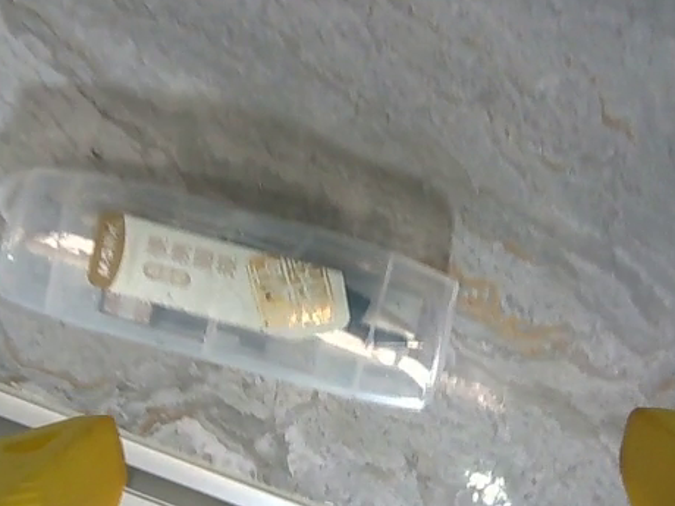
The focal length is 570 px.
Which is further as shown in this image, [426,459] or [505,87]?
[426,459]

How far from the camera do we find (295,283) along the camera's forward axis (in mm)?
160

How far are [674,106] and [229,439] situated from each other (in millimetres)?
170

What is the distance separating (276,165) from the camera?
0.170 m

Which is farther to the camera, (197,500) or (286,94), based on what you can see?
(197,500)

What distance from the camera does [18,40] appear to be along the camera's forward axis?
168mm

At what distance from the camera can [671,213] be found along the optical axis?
0.165 metres

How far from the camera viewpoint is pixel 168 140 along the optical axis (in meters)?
0.171

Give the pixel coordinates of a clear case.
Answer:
(212, 291)

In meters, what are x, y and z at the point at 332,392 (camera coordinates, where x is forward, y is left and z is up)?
(0.170, 0.001, -0.041)

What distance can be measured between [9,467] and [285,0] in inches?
5.23

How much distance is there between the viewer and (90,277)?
165 mm

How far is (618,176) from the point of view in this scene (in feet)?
0.537

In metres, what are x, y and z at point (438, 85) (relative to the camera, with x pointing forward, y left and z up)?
(0.162, -0.029, 0.048)

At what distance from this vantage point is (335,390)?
169mm

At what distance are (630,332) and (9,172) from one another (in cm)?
19.6

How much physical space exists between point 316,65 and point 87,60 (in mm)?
67
